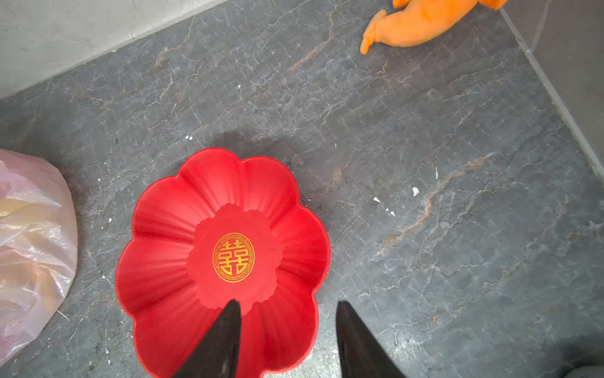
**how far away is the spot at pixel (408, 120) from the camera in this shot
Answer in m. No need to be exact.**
0.28

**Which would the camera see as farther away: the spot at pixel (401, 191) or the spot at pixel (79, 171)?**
spot at pixel (79, 171)

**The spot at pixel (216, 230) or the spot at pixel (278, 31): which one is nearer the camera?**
spot at pixel (216, 230)

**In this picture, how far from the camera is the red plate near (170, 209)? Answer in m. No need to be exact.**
0.28

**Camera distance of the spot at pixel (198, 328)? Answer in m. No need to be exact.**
0.27

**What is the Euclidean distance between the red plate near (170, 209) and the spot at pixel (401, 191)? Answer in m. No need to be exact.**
0.30

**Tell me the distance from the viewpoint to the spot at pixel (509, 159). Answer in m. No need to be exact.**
0.26

